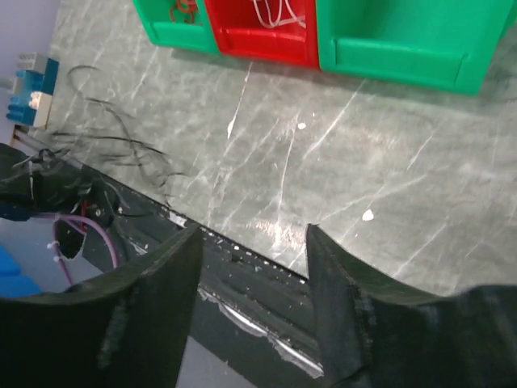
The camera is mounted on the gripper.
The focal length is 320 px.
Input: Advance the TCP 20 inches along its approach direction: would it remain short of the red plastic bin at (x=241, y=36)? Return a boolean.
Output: False
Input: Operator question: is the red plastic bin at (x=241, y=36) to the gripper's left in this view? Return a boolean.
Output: True
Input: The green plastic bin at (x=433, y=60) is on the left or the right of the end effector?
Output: Easy: right.
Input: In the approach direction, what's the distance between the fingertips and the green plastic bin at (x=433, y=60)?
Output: About 12.6 centimetres.
